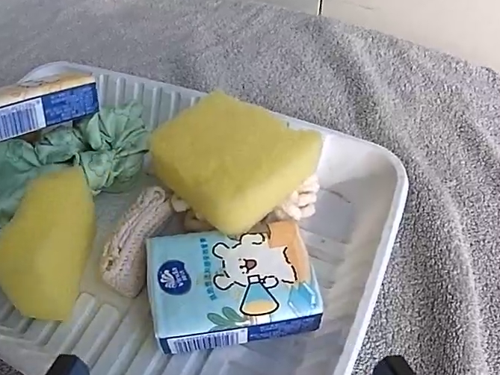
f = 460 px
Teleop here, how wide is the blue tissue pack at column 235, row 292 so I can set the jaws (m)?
0.051

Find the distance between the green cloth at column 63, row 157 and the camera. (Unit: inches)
9.4

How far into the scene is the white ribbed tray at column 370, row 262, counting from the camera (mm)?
208

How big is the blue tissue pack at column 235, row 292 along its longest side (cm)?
7.4

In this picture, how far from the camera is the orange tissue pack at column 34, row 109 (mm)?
225

